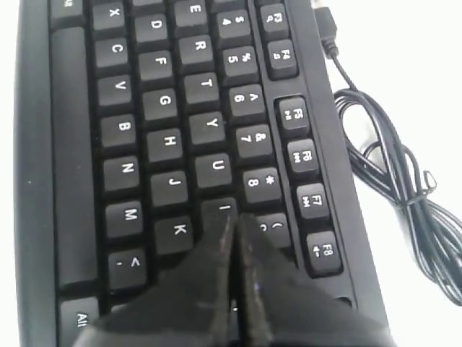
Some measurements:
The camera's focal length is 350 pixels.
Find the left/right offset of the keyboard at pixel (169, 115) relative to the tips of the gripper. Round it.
Left: 1 inch

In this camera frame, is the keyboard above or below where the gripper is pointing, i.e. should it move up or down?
Up

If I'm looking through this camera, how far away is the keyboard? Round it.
6 inches

